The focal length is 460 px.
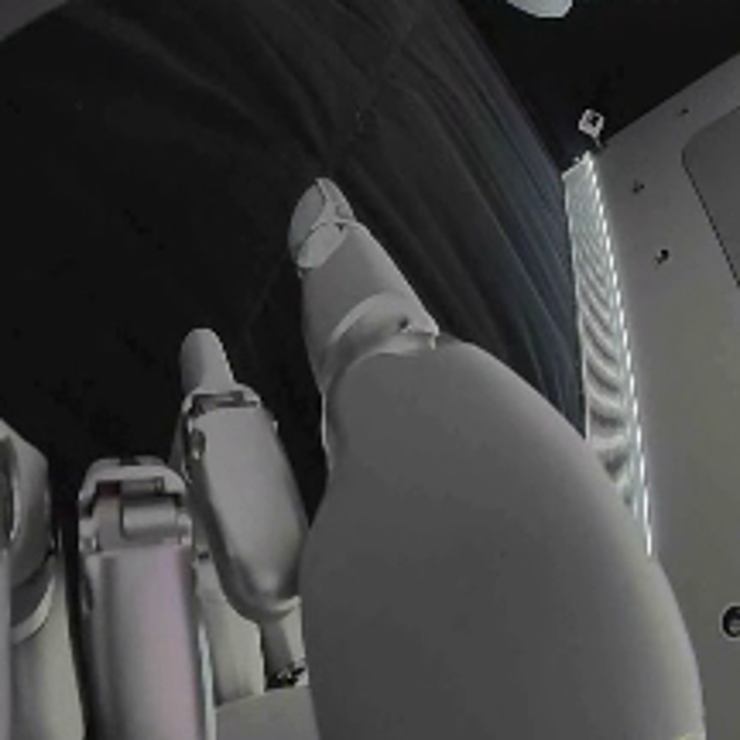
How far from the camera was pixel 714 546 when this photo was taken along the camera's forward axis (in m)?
1.19

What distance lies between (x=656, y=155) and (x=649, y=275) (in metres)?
0.85

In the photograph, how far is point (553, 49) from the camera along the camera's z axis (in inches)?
101.77

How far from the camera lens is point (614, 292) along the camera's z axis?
2080 mm

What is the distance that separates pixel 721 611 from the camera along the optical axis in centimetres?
107.3

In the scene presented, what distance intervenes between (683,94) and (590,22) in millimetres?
700

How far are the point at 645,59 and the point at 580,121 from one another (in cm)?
56.7

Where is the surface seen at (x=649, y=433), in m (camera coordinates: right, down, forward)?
(1.061, 0.176, 1.571)

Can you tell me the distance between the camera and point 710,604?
110.5 centimetres

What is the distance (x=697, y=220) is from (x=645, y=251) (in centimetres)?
28.8

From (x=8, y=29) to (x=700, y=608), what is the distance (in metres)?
1.72

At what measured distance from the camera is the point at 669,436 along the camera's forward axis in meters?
1.50

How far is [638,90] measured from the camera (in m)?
2.57

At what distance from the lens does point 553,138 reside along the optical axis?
2.98 meters

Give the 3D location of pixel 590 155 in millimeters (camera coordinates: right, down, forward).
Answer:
(1532, -1197, 2901)

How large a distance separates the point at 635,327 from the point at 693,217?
59.1 cm

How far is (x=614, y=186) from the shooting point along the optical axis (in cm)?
252.2

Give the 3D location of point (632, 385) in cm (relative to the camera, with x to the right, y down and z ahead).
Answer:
(107.8, 3.7, 173.6)
